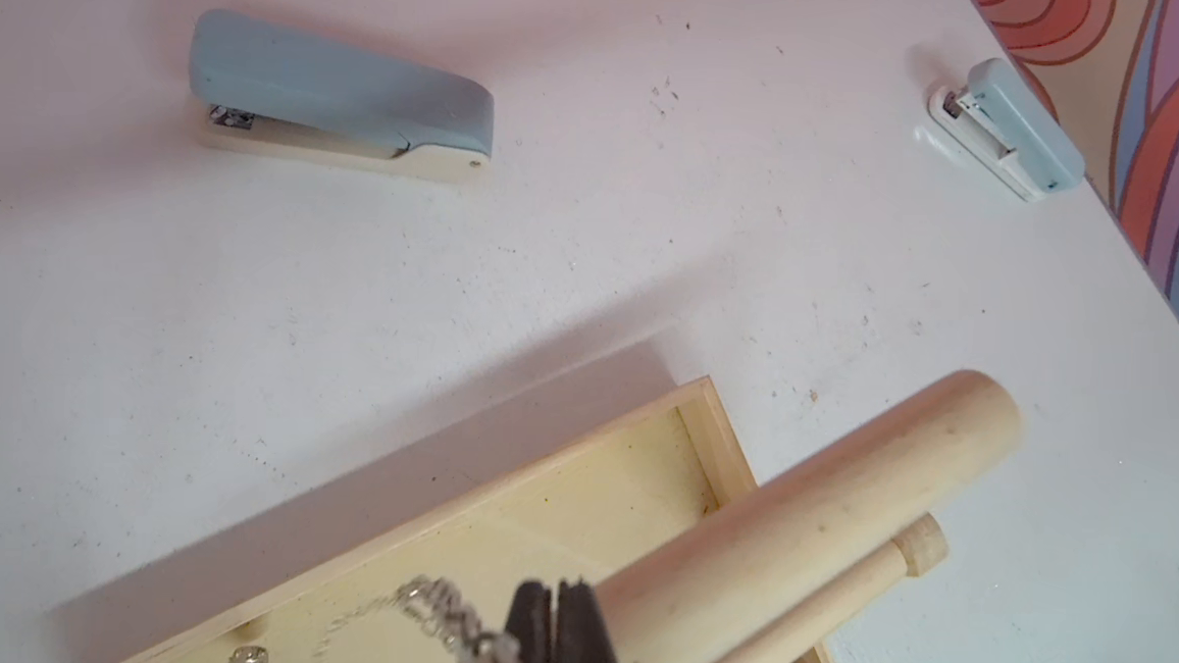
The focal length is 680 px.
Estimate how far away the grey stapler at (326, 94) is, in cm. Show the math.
Physical size ≈ 14.3 cm
Edge pixels: (190, 73), (491, 120)
Apparent size = √((491 − 190)² + (120 − 73)²) = 305 px
Distance = focal length × physical size ÷ apparent size = 680 × 14.3 ÷ 305 = 31.9 cm
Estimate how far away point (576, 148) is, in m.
0.42
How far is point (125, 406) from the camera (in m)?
0.31
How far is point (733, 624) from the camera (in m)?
0.11
